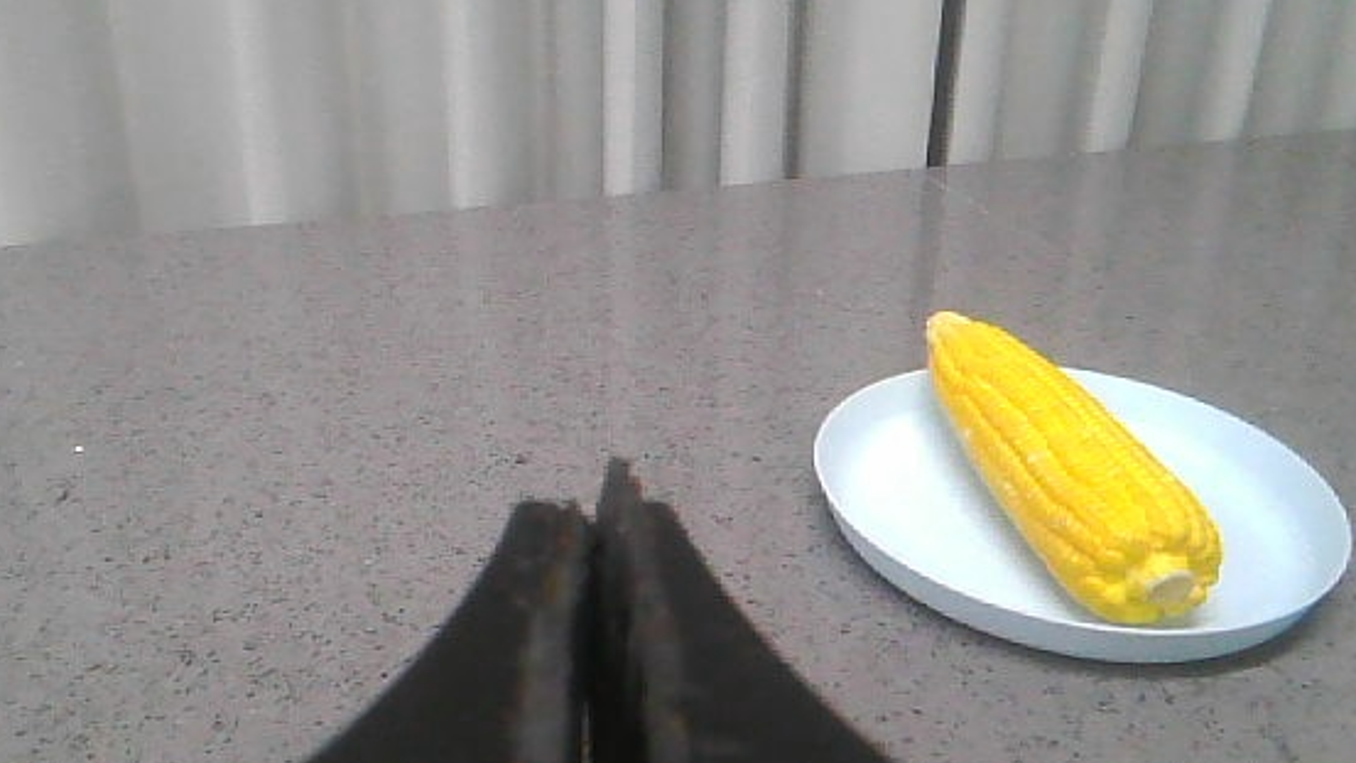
the corn at column 1121, row 533 how wide
Measure in cm. Digits only.
5.1
I'm wondering how far the plate at column 908, row 501 is from the corn at column 1121, row 533. Measure in cm. Digits only.
9.4
Which one is farther, camera-wise: the corn at column 1121, row 533 or the plate at column 908, row 501?
plate
